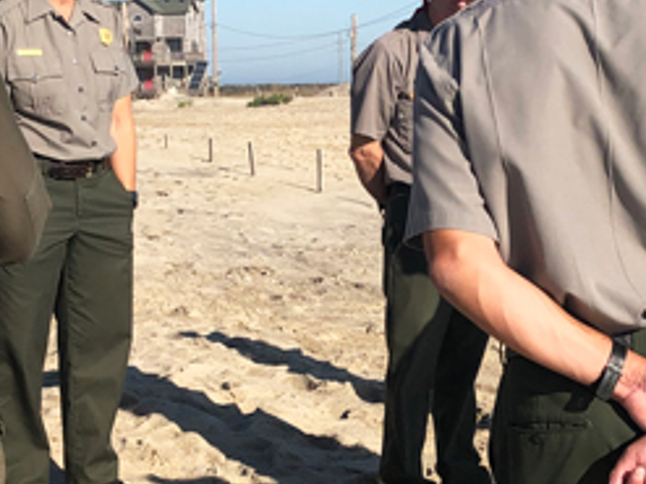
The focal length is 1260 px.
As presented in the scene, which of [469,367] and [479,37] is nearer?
[479,37]

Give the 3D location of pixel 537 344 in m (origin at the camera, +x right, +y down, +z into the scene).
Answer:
(0.32, 0.15, 1.84)

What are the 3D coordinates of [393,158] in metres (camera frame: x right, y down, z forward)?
(0.25, -0.30, 4.45)

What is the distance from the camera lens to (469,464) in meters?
4.58

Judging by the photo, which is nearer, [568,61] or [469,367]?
[568,61]

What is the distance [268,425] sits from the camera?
18.7 ft

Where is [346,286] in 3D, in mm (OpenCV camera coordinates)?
(187, 335, 9458)

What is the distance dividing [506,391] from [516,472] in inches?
5.1

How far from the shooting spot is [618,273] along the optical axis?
1.89m

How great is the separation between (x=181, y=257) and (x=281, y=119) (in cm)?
1962

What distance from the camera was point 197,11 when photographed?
2616 inches

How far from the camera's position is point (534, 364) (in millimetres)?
1911

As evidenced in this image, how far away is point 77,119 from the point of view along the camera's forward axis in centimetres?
443

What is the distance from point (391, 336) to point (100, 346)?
1066mm

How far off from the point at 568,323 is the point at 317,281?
25.7 feet

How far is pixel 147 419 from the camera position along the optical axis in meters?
5.67

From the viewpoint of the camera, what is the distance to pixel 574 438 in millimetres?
1870

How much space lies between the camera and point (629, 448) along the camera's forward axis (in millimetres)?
1819

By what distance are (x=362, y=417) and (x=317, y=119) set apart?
23334mm

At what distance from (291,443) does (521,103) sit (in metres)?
3.74
